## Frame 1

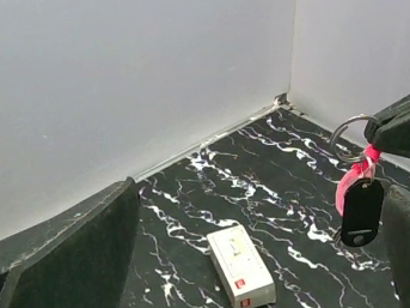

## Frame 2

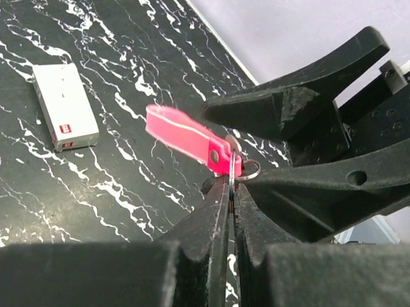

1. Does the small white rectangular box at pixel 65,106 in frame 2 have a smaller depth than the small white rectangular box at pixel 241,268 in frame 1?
Yep.
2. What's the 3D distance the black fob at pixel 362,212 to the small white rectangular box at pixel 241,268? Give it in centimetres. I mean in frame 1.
Approximately 37.2 centimeters.
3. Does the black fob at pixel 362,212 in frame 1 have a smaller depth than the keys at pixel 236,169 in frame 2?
Nope.
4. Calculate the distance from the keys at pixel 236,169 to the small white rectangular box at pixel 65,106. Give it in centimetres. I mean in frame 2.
Approximately 33.9 centimeters.
